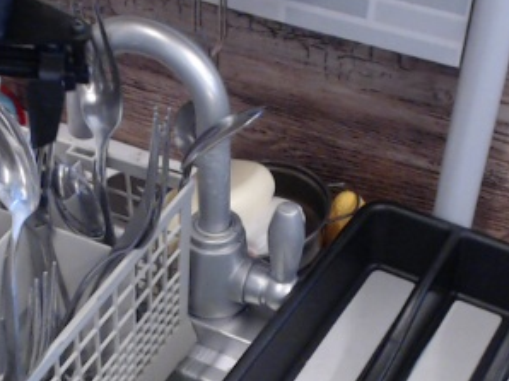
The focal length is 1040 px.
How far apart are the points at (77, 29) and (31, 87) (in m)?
0.034
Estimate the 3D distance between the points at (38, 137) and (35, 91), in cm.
3.2
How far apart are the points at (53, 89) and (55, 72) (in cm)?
0.8
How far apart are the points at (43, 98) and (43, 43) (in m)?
0.028
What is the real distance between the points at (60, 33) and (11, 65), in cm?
3.1
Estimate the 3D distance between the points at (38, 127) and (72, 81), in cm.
3.0
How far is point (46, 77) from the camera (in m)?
0.462
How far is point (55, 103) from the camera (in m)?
0.475
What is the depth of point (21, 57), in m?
0.470
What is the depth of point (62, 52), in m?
0.464
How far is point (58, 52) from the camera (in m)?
0.463
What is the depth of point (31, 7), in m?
0.461
